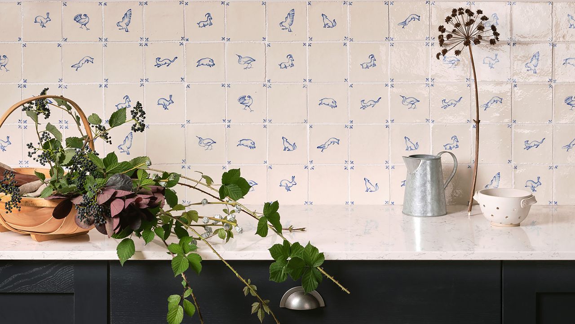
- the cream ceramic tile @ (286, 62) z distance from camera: 7 feet.
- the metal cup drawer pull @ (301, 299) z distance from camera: 6 feet.
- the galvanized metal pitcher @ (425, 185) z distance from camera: 7 feet.
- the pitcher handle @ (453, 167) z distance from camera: 7 feet.
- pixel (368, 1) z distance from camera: 7 feet.
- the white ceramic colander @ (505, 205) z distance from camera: 6 feet.
